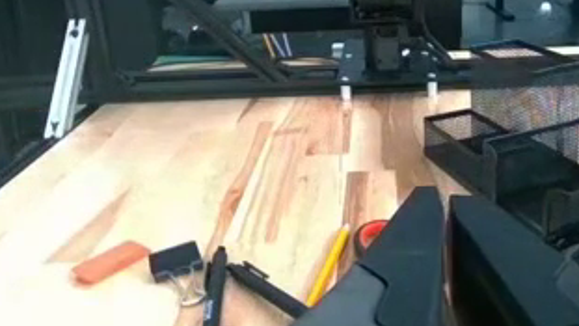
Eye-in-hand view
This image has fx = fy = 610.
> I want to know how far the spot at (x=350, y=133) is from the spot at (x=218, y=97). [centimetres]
About 21.6 cm.
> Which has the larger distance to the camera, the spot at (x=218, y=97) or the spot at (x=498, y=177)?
The spot at (x=218, y=97).
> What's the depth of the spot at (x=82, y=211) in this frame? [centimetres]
Maybe 53.4 cm.
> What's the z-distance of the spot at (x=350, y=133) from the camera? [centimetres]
It's 63.0 cm away.
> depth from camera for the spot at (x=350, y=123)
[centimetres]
Maybe 65.1 cm.
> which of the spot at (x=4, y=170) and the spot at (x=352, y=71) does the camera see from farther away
That would be the spot at (x=352, y=71).
